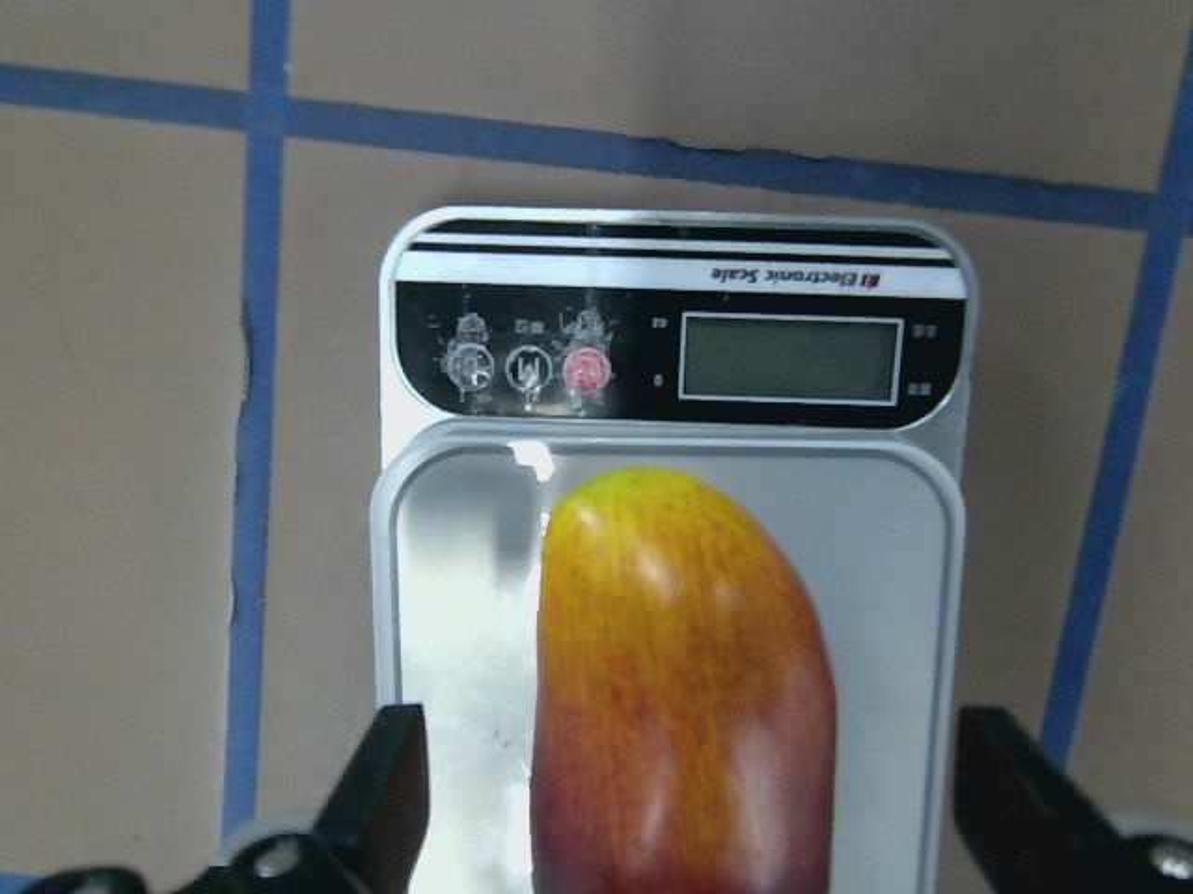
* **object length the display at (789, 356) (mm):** 56
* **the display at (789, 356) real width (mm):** 23
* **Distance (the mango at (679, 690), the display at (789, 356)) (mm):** 99
